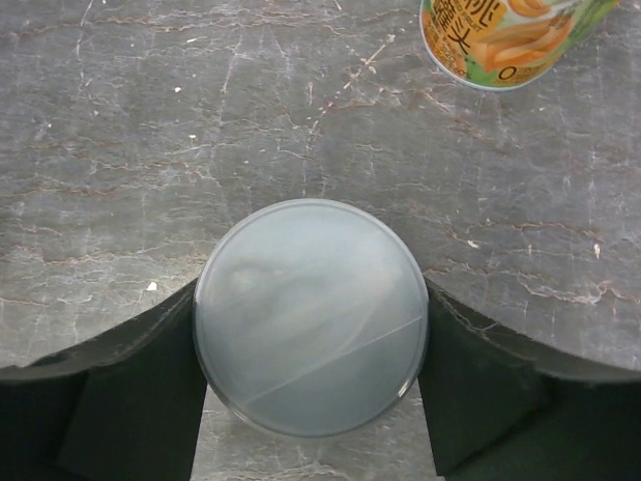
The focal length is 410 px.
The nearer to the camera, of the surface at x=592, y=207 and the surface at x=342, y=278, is the surface at x=342, y=278.
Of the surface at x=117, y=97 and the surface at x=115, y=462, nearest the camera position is the surface at x=115, y=462.
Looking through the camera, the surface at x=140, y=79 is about 20 cm away.
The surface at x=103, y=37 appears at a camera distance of 20 cm.
